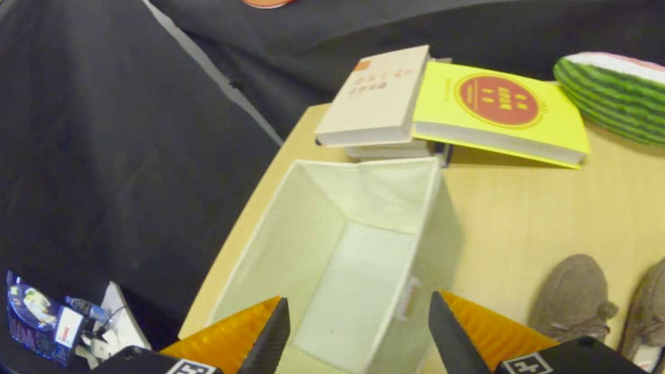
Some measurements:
closer one (point column 499, row 273, point column 212, row 56): point column 499, row 273
camera distance difference point column 191, row 86 vs point column 574, row 80 (mm): 515
point column 499, row 273 distance from the wooden table at column 576, row 214 (mm): 140
